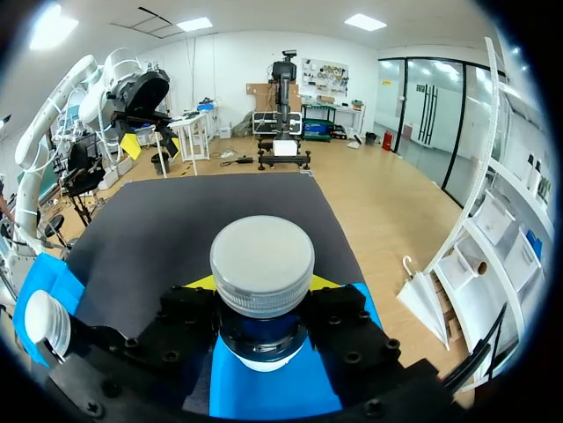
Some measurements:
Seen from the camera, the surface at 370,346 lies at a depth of 4.4 cm.
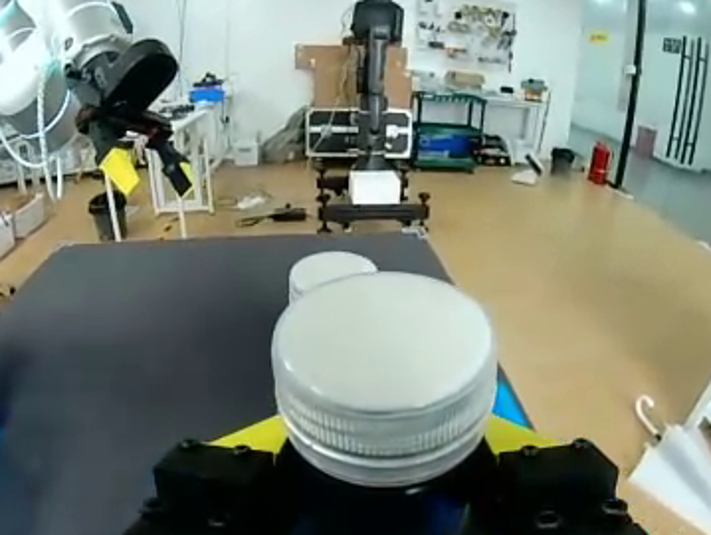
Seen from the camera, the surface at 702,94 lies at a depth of 234.3 cm.
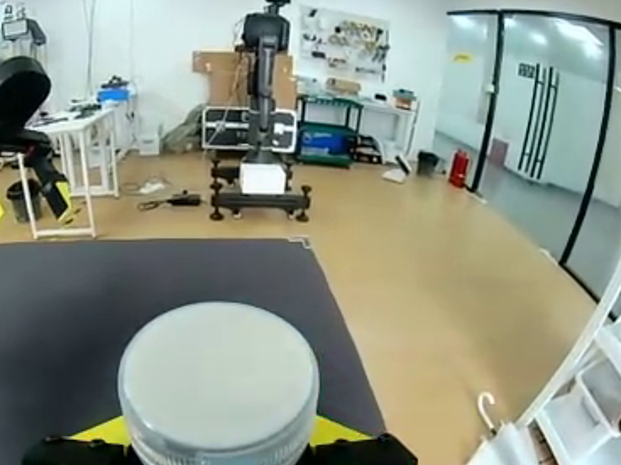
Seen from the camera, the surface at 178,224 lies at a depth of 227.0 cm.
